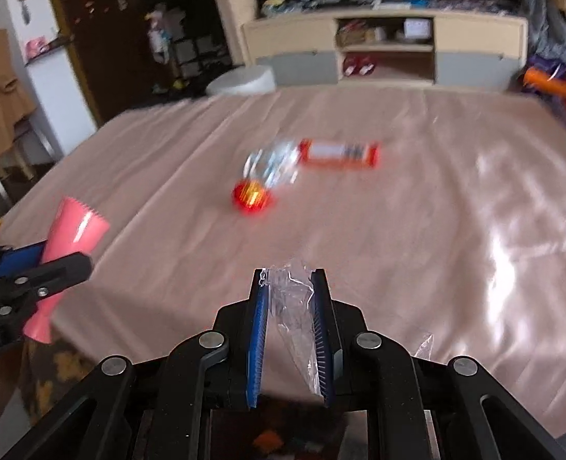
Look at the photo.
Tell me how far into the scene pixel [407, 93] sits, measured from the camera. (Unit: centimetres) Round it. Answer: approx. 52 centimetres
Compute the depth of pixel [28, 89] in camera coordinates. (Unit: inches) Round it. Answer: approx. 47 inches
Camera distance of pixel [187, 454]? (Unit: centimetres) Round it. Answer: approx. 4 centimetres
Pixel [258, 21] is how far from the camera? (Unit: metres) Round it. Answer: approx. 1.40 metres
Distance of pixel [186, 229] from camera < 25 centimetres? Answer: no
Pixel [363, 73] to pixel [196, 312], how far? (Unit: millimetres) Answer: approx. 1598 millimetres
